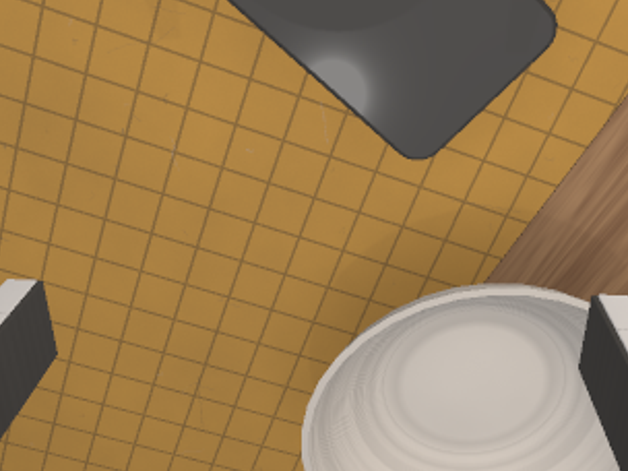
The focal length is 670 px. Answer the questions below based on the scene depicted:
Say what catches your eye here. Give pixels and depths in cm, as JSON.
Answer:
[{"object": "bowl", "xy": [465, 434], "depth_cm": 31.6}]

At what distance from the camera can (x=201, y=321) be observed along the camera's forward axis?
29.8 centimetres

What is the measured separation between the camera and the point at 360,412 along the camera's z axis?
0.987 feet

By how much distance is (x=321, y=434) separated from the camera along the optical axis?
283 millimetres

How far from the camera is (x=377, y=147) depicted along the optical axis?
0.835 ft

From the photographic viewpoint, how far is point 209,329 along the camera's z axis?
0.982ft

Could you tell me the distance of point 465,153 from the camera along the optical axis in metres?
0.254

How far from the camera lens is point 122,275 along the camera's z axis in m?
0.288

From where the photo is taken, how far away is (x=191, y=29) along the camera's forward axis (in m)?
0.236
